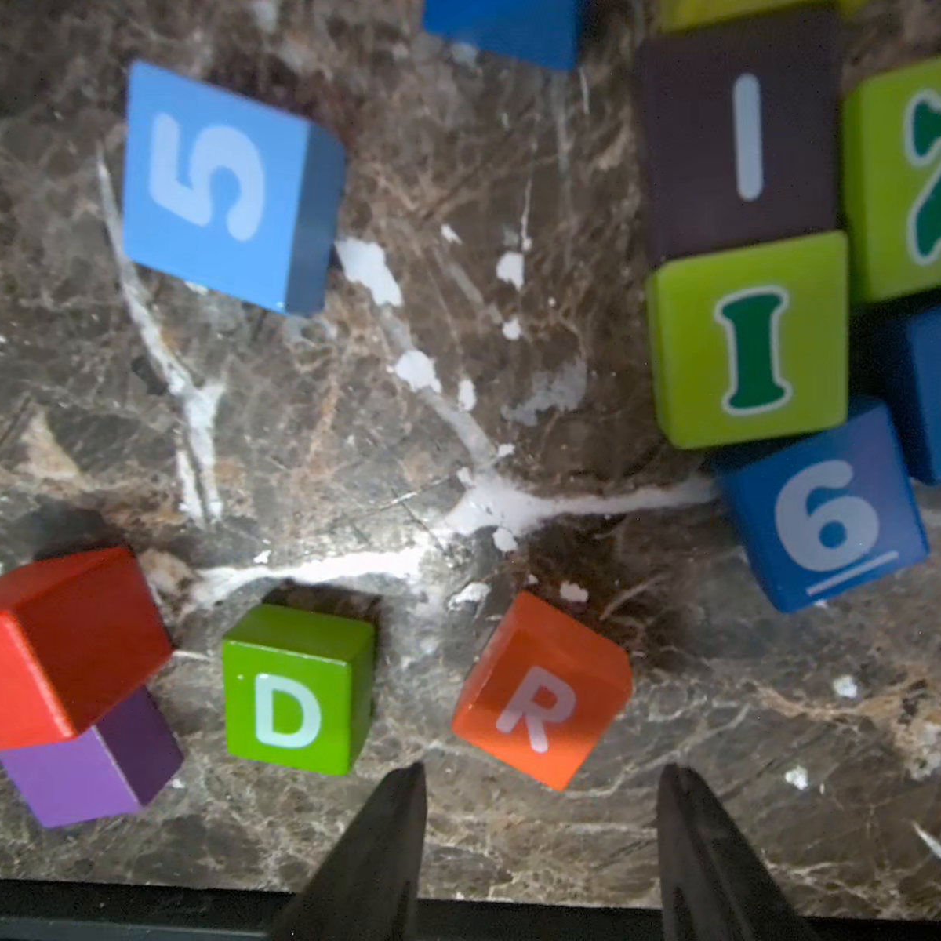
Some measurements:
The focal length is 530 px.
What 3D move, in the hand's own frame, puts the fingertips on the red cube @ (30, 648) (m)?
0.099 m left, 0.015 m up and 0.014 m forward

